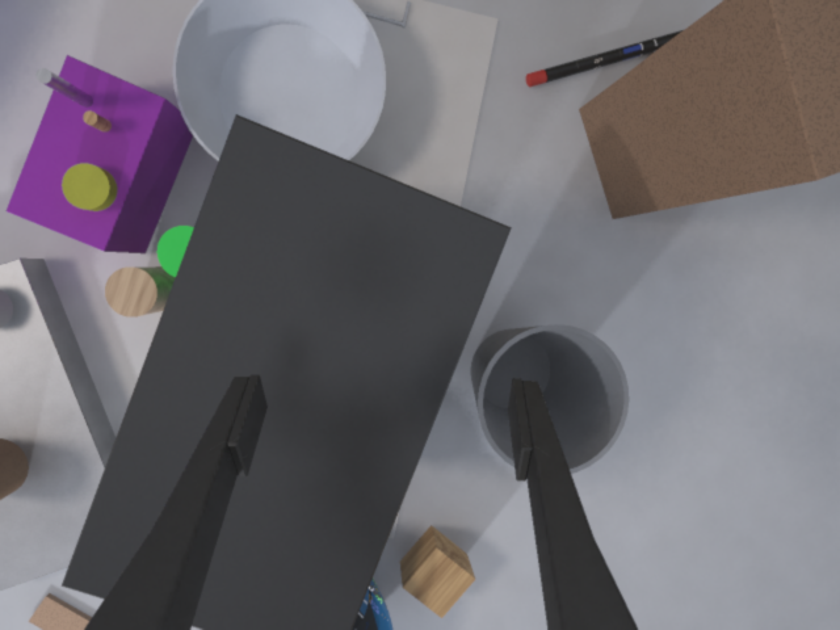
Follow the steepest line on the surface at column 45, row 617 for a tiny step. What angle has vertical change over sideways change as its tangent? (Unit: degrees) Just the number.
0
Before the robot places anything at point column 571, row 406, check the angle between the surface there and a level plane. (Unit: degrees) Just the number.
82
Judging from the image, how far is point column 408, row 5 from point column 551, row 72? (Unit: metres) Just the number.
0.110
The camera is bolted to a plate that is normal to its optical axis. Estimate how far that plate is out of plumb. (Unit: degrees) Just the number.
83
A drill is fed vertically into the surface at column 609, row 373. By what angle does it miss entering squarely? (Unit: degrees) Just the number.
82
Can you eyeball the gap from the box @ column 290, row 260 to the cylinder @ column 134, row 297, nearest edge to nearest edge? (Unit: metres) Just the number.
0.055
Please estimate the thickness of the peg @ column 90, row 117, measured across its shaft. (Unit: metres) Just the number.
0.007
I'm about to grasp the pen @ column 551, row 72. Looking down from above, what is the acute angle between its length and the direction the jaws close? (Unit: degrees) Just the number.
17
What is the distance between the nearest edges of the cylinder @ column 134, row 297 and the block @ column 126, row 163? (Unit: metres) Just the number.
0.012
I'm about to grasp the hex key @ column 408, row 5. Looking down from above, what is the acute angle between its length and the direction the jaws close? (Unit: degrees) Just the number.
13
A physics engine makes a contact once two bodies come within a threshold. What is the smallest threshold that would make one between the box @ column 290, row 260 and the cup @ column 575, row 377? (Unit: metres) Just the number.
0.042
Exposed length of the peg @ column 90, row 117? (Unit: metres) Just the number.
0.018
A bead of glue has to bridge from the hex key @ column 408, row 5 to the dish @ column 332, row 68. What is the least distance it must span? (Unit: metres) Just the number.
0.019
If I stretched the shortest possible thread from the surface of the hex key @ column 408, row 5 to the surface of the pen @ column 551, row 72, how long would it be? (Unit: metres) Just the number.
0.091
